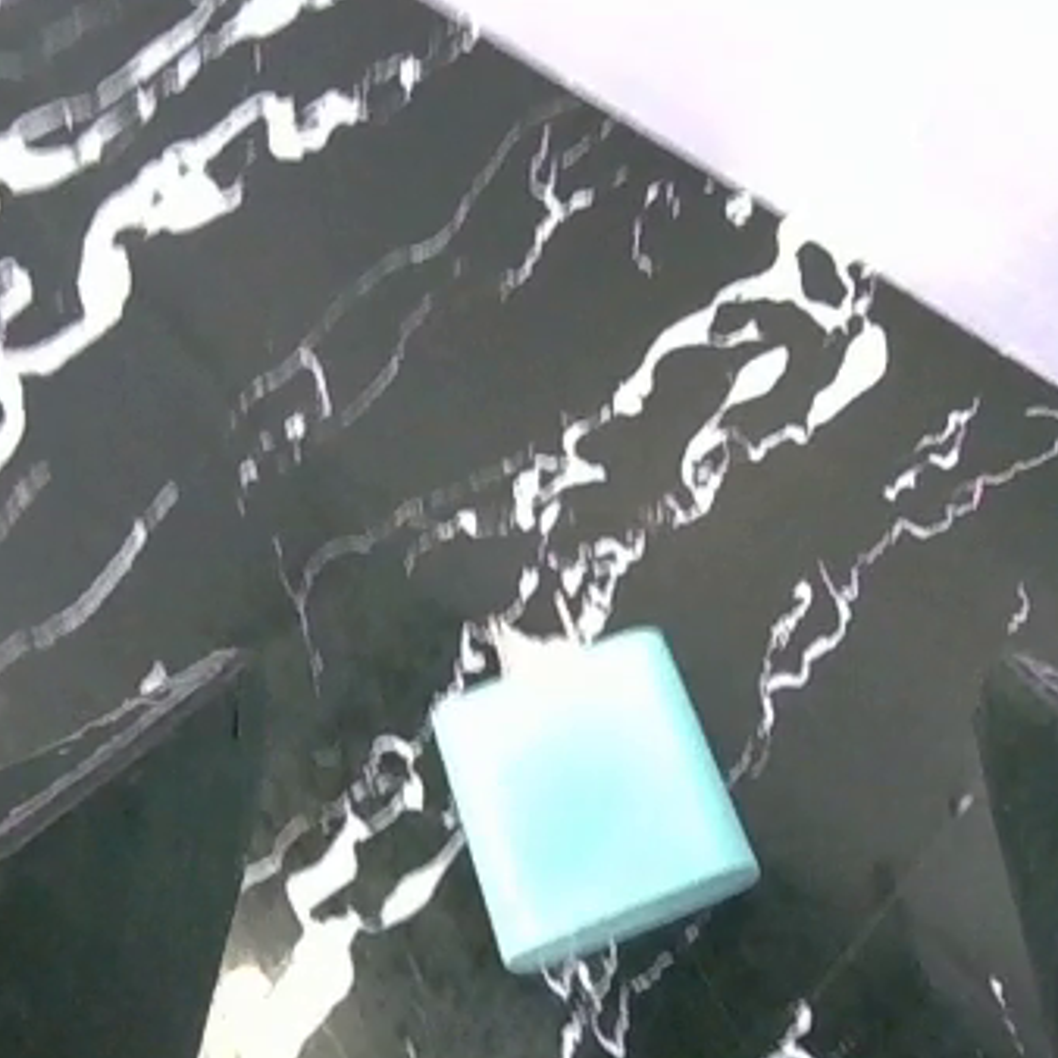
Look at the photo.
<question>Not the length, the width: how wide is the teal charger?</question>
<answer>Around 1.6 in, I'd say.</answer>
<question>i need the depth for the teal charger</question>
<answer>About 7.6 in.</answer>
